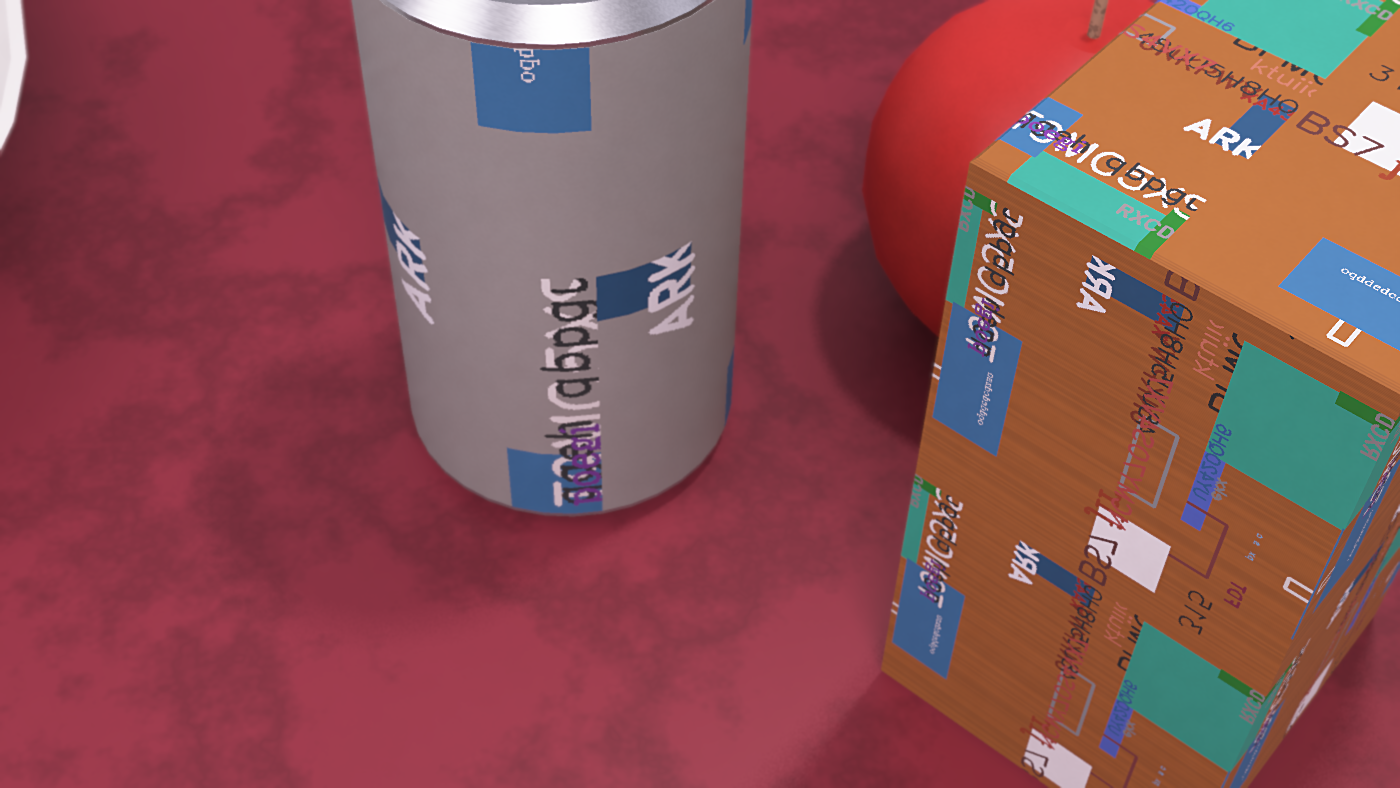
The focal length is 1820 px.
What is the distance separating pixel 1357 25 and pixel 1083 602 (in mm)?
95

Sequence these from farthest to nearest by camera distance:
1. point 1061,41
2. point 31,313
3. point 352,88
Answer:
point 352,88, point 31,313, point 1061,41

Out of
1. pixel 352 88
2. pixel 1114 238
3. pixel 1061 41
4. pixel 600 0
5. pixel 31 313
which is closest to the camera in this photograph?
pixel 1114 238

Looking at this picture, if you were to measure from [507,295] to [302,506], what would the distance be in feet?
0.256

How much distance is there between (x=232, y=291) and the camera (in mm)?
399

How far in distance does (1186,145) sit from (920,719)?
128 millimetres

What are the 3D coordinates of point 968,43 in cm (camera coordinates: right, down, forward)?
(5.2, -6.8, 35.2)

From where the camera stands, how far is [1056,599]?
288 mm

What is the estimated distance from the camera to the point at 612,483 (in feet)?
1.146

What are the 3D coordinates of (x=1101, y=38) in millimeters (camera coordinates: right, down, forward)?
(76, -67, 345)

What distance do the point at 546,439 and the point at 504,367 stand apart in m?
0.020

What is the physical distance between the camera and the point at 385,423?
375 millimetres

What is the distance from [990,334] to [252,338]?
0.188m

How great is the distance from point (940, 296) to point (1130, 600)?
97 millimetres

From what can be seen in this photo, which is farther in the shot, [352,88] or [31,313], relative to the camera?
[352,88]

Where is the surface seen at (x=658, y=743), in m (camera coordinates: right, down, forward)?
(-0.007, 0.063, 0.326)

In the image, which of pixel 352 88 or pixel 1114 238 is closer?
pixel 1114 238

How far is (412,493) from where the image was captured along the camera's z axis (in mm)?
363

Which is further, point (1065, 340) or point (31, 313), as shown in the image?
point (31, 313)

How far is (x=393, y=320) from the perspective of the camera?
394 mm

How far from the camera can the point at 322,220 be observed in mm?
415

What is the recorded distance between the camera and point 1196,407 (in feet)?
0.795

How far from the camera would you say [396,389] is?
38.1 cm
